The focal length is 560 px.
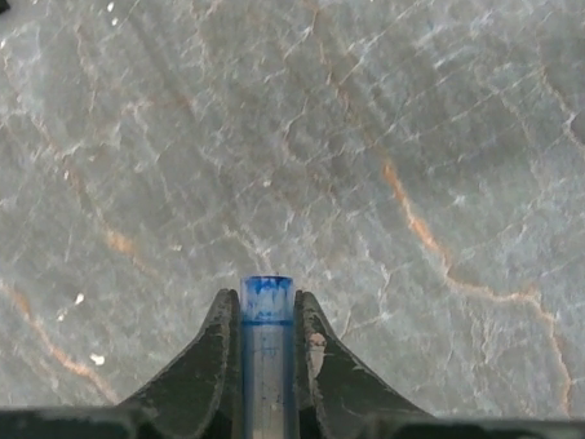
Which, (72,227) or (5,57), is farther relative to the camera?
(72,227)

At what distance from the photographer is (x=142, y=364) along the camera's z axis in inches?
14.61

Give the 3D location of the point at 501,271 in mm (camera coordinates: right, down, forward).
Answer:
(108, 27, 292)

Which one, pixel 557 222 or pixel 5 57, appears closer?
pixel 557 222

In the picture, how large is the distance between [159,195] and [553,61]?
21.3 centimetres

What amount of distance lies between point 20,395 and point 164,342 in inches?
5.62

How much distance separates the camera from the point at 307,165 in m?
0.295

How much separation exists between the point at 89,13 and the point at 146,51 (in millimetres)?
36

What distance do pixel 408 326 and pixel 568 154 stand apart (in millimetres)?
122

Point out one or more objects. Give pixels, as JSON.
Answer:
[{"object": "blue cap", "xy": [266, 353]}]

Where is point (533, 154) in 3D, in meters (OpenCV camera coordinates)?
(0.114, -0.031, 0.267)

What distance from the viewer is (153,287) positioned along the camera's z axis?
34.6 cm

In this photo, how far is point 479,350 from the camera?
31.1 centimetres

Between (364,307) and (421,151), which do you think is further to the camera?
(364,307)

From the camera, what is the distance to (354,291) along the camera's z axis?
1.033ft

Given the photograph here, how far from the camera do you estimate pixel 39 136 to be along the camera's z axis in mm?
325

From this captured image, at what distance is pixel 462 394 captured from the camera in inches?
12.73

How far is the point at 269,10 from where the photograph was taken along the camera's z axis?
270 millimetres
